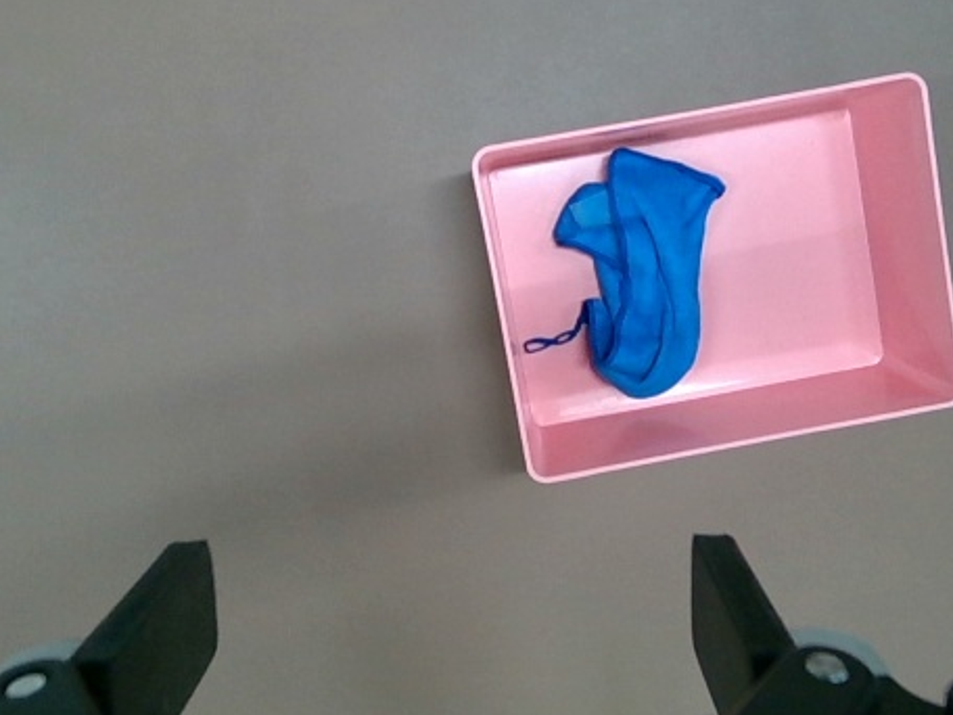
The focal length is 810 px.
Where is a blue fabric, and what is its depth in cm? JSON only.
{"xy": [638, 222], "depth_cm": 62.6}
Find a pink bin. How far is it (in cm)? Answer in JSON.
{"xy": [828, 316], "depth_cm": 66.7}
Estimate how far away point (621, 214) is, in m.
0.63
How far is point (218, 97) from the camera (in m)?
0.64
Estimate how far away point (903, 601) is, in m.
0.69
